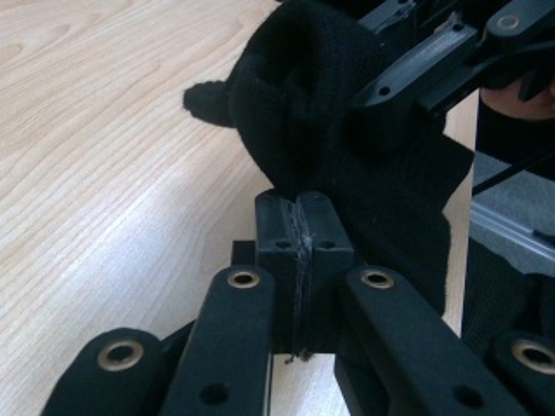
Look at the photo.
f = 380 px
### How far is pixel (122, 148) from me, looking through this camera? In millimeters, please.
From the viewpoint of this photo, pixel (122, 148) is 227 mm away.

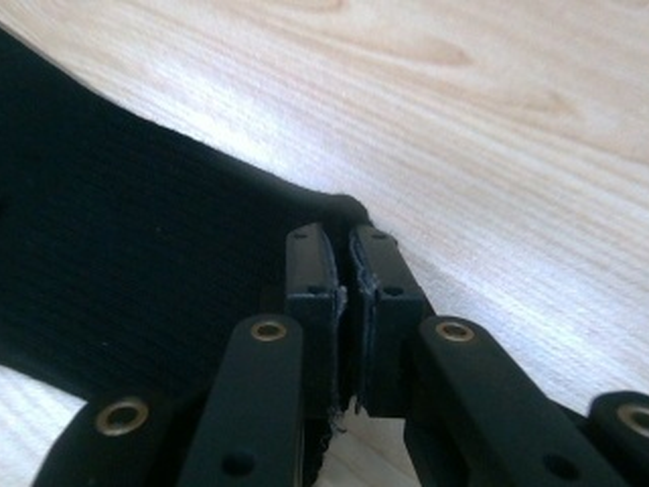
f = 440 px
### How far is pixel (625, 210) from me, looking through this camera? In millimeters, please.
From the viewpoint of this photo, pixel (625, 210) is 141 mm away.

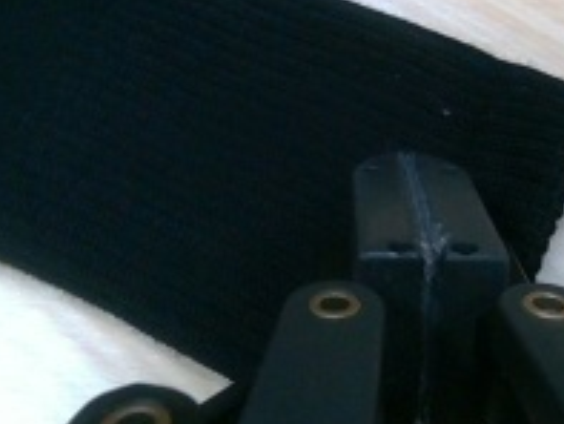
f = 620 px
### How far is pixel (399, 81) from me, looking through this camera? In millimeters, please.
From the viewpoint of this photo, pixel (399, 81) is 103 mm away.

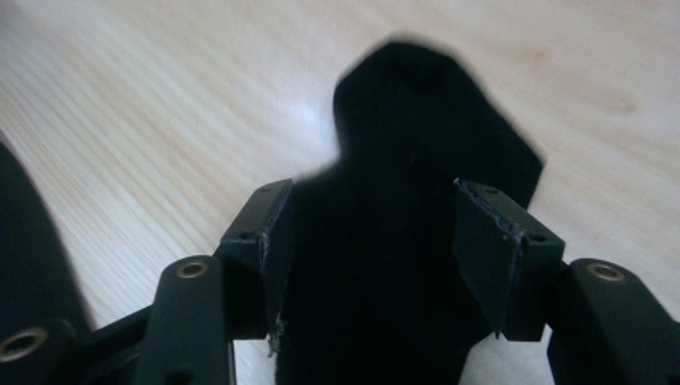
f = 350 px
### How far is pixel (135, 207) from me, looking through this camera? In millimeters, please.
From the viewpoint of this photo, pixel (135, 207) is 145 mm away.

